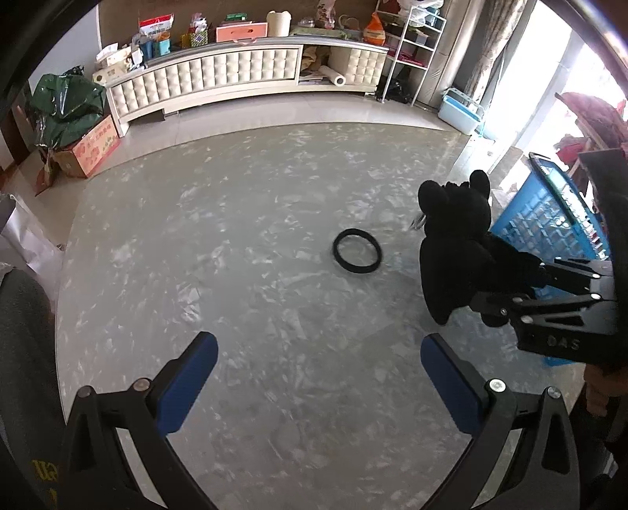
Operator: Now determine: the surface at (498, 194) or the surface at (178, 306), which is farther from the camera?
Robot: surface at (498, 194)
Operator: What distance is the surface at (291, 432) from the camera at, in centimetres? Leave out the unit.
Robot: 14.3
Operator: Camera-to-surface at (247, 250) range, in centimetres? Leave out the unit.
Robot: 21.0
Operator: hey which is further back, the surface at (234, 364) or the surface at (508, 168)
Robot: surface at (508, 168)
